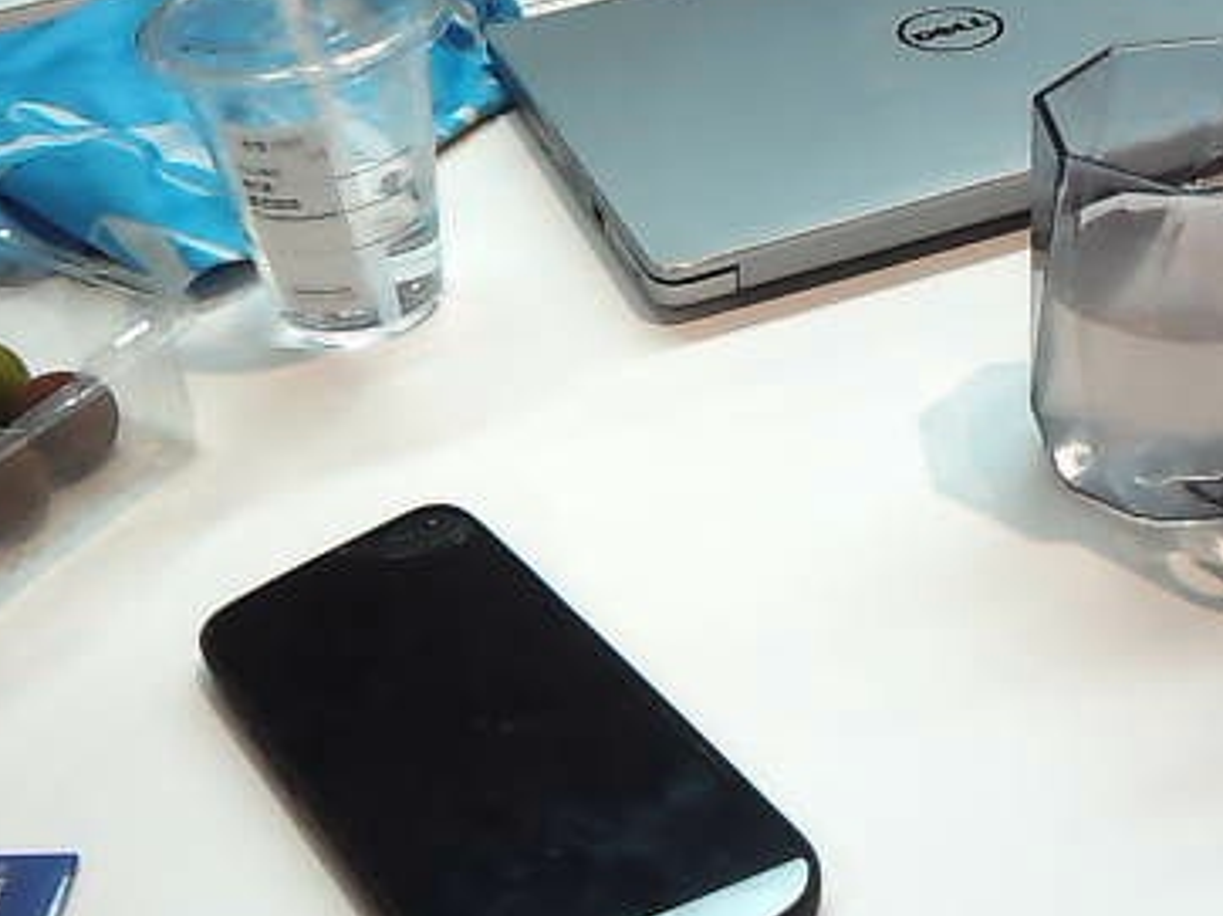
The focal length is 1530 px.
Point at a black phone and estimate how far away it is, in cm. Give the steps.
Position in the image: (552, 846)
Edges: (373, 907), (619, 661)
Size in pixels = √((619 - 373)² + (907 - 661)²) = 348 px
Physical size ≈ 8.2 cm
Distance = focal length · physical size / size in pixels = 1530 · 8.2 / 348 = 36.1 cm
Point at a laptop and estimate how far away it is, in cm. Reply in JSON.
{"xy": [778, 119], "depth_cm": 55.8}
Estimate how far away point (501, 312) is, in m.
0.517
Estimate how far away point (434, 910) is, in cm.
32.0
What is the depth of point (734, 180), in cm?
52.6
